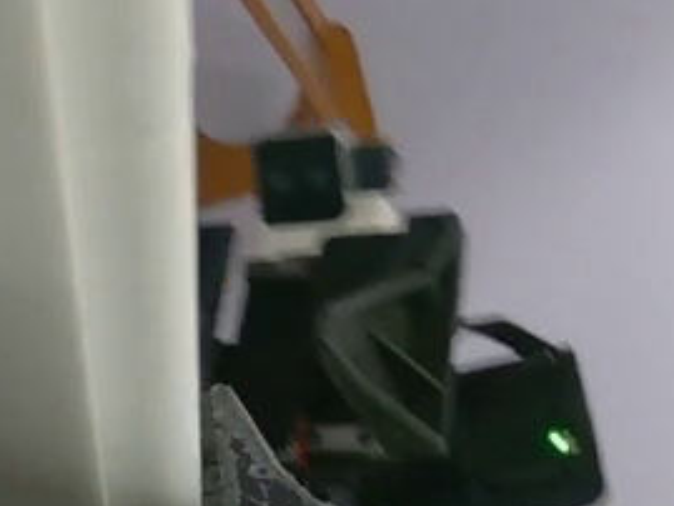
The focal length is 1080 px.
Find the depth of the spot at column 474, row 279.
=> 35.5 in
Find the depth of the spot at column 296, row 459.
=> 15.9 in
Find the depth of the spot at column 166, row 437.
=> 2.9 in
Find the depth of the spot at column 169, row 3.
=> 2.1 in
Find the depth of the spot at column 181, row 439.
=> 3.0 in
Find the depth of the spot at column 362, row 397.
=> 13.9 in
